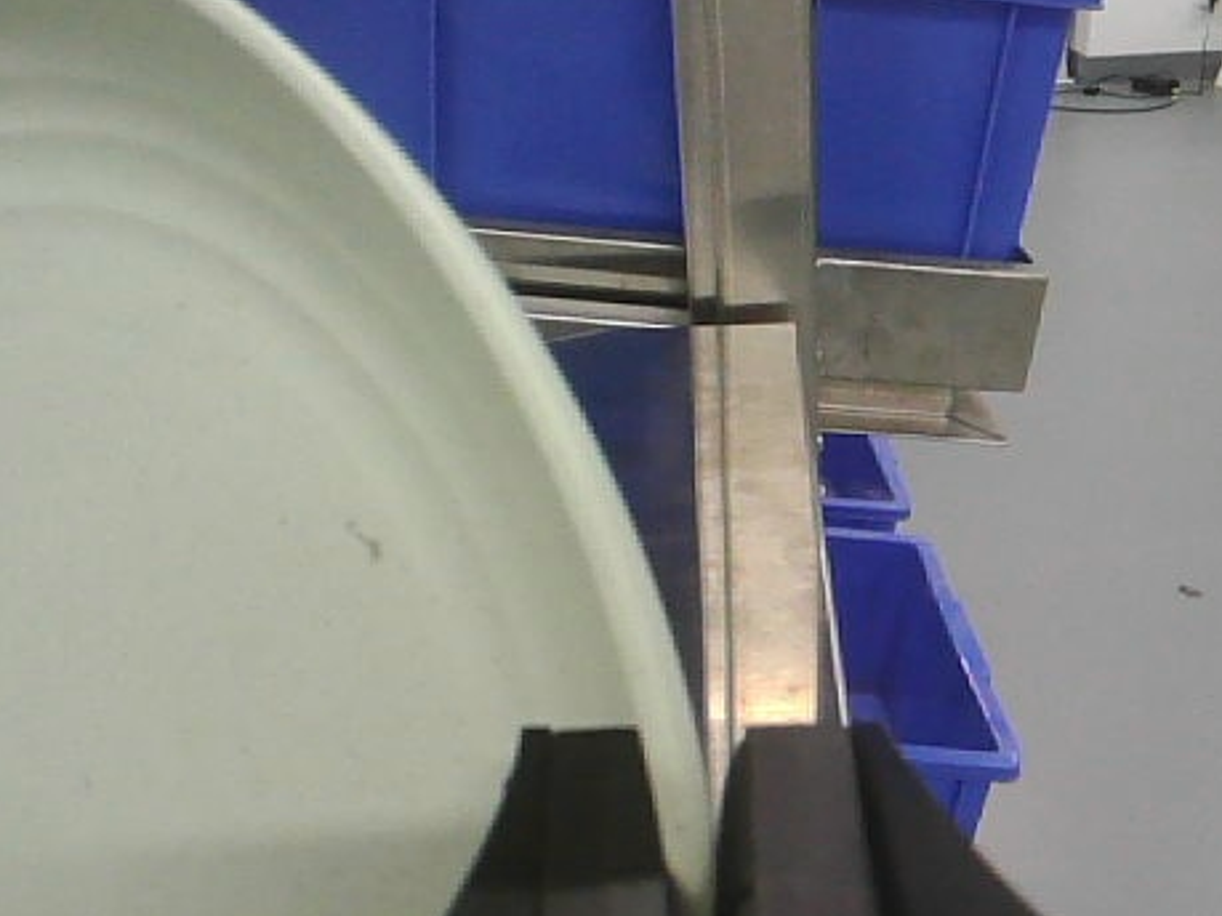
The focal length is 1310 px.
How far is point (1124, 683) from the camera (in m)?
1.44
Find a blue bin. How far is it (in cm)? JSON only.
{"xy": [919, 677], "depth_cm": 116.3}
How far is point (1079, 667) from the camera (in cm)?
148.3
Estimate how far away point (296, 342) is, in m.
0.15
